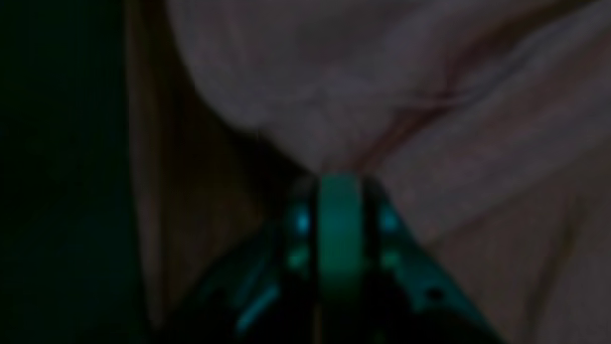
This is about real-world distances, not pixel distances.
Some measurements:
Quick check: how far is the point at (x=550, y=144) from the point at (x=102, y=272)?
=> ~18.2 cm.
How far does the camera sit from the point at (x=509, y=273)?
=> ~21.6 cm.
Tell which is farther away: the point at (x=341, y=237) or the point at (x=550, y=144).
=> The point at (x=550, y=144).
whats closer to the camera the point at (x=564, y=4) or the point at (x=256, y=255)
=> The point at (x=256, y=255).
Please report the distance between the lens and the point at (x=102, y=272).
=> ~16.9 cm.
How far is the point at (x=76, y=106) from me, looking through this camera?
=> ~17.2 cm.
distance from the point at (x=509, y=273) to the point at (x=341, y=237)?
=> ~14.3 cm.
